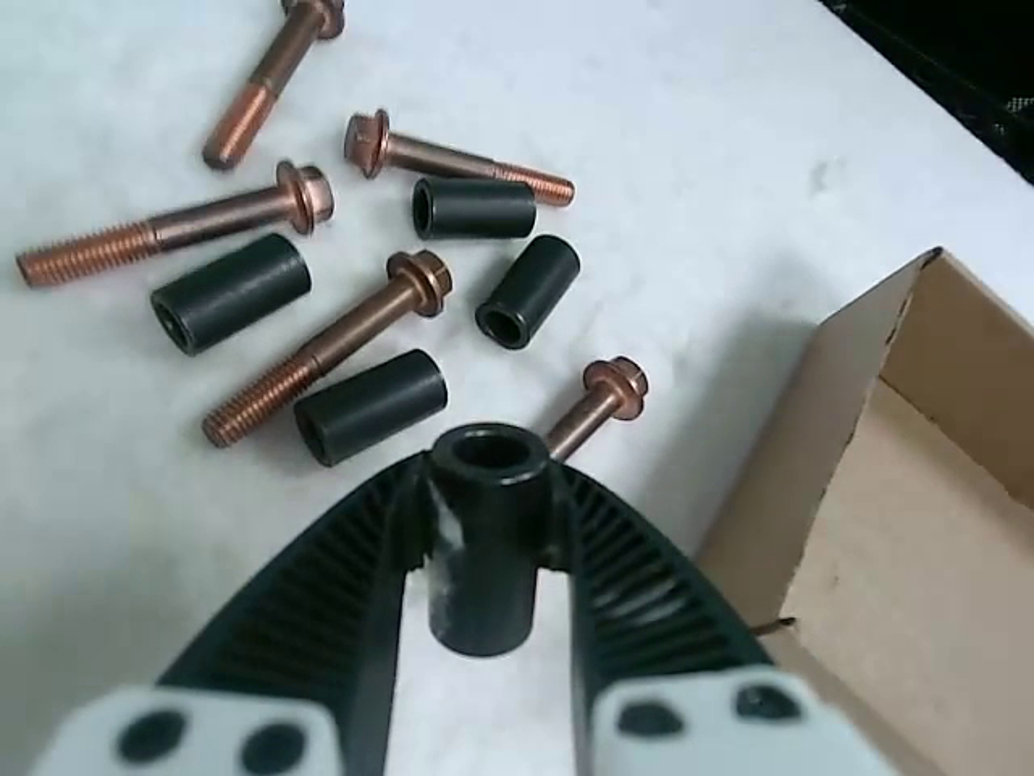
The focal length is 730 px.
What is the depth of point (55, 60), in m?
0.211
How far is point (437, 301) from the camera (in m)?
0.203
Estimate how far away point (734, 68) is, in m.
0.351
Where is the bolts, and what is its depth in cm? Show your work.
Pixel: (332, 346)
Opposite edges: (223, 447), (441, 262)
Size in pixels = sqrt((441 - 223)**2 + (447 - 262)**2) = 286 px
Physical size ~ 7.5 cm
Depth = focal length * physical size / size in pixels = 730 * 7.5 / 286 = 19.1 cm
